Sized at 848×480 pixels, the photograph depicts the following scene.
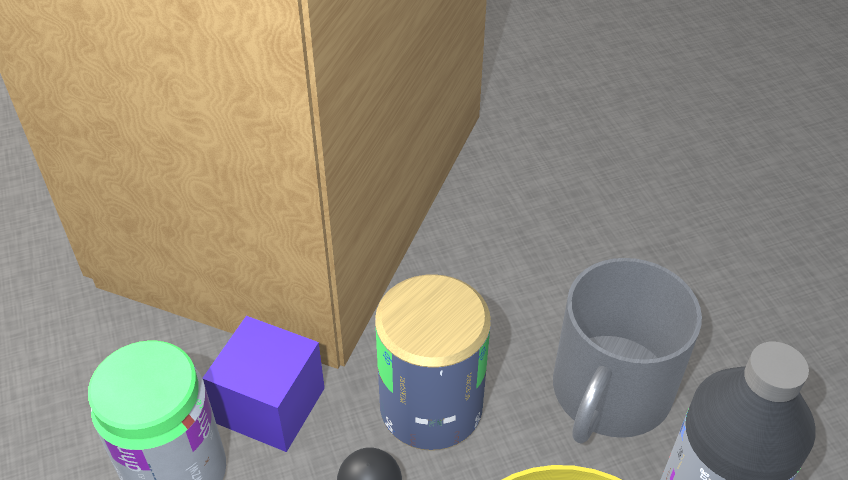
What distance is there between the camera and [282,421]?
63.5 cm

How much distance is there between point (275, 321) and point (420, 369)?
0.152 metres

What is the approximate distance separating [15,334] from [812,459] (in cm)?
59.3

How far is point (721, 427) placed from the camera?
524 mm

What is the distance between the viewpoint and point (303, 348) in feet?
2.134

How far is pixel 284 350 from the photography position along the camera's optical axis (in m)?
0.649

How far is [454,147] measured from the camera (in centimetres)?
84.3

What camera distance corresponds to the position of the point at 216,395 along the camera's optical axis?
0.643 metres

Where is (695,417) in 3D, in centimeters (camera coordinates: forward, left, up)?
(54.0, -15.5, -10.1)

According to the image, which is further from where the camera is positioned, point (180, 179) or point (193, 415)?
point (180, 179)

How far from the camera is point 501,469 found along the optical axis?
653mm

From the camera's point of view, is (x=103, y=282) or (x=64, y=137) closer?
(x=64, y=137)

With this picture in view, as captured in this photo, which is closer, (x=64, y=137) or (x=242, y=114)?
(x=242, y=114)

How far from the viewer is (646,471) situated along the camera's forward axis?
2.142ft

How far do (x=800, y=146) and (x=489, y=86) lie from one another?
0.971 feet

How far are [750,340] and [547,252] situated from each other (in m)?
0.173

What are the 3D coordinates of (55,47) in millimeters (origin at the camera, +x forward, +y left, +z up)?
(566, 220, 115)
